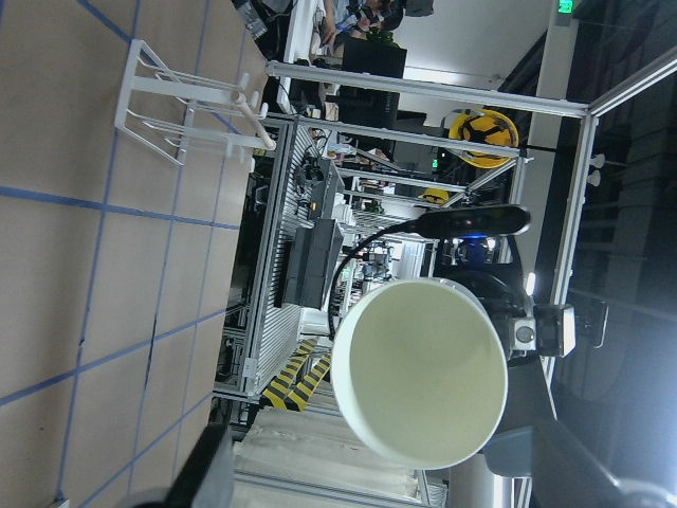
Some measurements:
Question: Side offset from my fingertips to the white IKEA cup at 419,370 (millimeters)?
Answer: The side-to-side move that centers the gripper on the white IKEA cup at 419,370 is 28 millimeters to the right.

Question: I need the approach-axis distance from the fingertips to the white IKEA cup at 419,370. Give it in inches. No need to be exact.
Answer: Projected onto the approach axis, the distance from the fingertips to the white IKEA cup at 419,370 comes to 4 inches.

